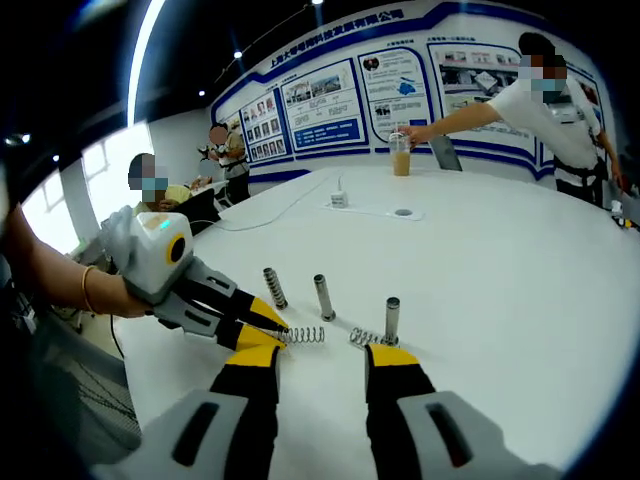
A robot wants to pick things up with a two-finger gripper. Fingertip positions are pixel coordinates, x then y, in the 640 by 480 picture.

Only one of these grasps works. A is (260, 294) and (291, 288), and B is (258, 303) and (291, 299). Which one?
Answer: A

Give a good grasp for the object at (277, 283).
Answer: [[270, 301], [280, 279]]

